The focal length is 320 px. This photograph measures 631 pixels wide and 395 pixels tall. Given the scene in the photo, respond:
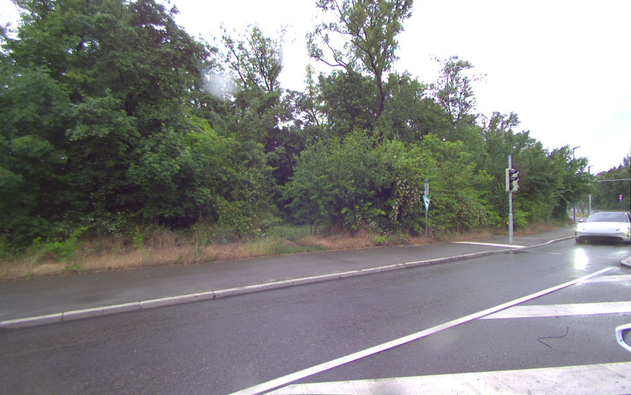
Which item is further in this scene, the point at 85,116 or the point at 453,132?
the point at 453,132

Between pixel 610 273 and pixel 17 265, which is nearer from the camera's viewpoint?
pixel 610 273

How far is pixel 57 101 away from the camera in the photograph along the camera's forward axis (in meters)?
8.94

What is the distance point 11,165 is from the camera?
881 cm

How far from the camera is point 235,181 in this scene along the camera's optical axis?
12.3 meters

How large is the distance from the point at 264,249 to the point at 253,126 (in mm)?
5322

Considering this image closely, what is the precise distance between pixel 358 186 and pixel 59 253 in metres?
10.3

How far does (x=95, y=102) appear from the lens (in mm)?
8752

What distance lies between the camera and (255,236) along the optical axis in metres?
11.5

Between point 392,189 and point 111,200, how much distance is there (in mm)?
10416

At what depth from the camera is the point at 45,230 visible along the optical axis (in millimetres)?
9191

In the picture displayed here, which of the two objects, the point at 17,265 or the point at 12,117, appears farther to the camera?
the point at 12,117

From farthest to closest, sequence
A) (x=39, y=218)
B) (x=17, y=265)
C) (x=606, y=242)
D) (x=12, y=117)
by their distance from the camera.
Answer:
(x=606, y=242), (x=39, y=218), (x=12, y=117), (x=17, y=265)

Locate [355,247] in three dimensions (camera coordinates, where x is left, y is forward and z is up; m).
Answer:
(-1.51, 13.19, -1.86)

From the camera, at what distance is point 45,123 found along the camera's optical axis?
29.4ft

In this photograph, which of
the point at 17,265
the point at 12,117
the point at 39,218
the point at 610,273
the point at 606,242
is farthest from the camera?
the point at 606,242

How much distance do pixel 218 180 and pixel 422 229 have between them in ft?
31.3

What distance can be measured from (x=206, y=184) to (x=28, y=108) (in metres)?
5.20

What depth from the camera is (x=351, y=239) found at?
1296 cm

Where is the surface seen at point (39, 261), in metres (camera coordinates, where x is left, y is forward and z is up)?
(7.33, 8.52, -1.56)

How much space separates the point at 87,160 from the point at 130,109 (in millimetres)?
2927

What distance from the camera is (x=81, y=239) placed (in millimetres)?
9590

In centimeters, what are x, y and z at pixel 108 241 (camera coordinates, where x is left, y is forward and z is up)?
(662, 1022, -126)
